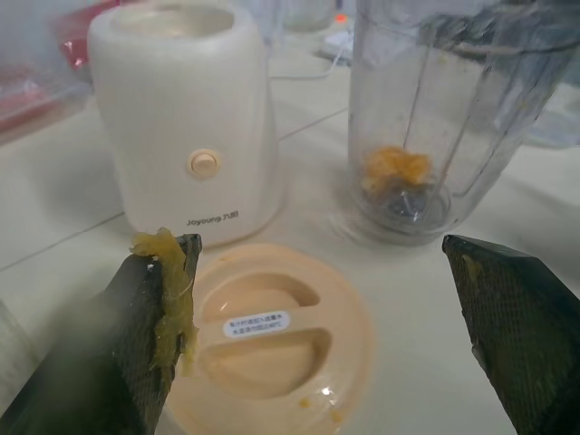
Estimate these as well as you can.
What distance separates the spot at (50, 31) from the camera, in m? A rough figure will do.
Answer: ~0.47 m
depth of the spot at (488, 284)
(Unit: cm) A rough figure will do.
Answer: ~8 cm
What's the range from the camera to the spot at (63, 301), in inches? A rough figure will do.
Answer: ~10 in
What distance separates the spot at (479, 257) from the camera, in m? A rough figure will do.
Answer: ~0.08 m
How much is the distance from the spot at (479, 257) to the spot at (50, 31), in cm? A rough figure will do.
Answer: ~59 cm
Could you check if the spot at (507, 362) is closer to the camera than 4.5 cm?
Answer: No
